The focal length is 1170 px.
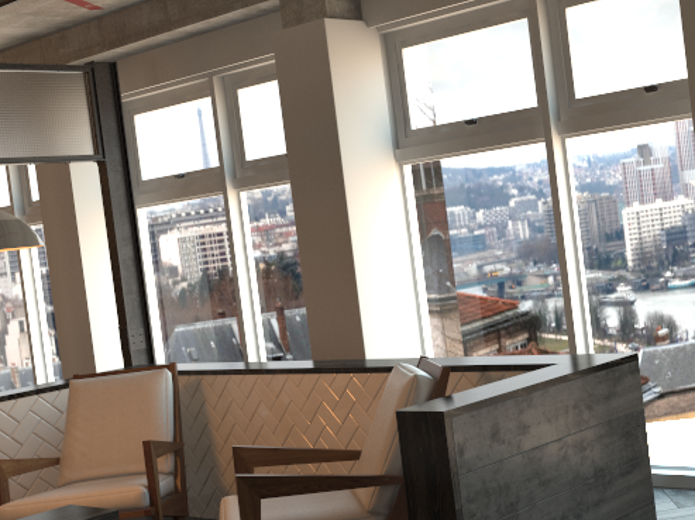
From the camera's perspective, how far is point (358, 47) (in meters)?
6.83

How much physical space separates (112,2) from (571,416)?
15.5 feet

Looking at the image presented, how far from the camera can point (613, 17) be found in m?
5.82

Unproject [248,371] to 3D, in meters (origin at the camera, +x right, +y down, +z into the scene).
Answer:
(-0.48, 0.58, 6.35)

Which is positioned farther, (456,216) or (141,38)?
(141,38)

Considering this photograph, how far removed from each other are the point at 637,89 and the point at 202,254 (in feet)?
12.6

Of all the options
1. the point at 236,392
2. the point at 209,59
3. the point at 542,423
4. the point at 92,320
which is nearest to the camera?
the point at 542,423

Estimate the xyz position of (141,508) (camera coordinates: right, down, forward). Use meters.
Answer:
(-0.88, 1.11, 5.57)

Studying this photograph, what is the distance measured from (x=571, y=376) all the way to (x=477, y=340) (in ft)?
7.49

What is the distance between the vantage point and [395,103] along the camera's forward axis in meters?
7.02

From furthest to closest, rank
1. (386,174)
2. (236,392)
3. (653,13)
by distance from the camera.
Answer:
(386,174) → (236,392) → (653,13)

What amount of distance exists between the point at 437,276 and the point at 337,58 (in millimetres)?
1372

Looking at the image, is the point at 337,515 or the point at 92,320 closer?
the point at 337,515

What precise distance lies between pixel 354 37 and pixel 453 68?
59 centimetres

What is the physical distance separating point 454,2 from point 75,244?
370cm

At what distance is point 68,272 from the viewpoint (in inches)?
353

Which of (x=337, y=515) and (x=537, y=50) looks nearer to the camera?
(x=337, y=515)

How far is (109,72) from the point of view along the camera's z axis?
8132 millimetres

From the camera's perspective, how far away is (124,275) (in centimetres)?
811

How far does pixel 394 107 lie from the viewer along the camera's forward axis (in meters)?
7.03

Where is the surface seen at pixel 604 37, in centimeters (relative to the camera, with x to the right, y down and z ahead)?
(130, -115, 588)

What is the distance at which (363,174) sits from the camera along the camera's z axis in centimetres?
679

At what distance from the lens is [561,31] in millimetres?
6063
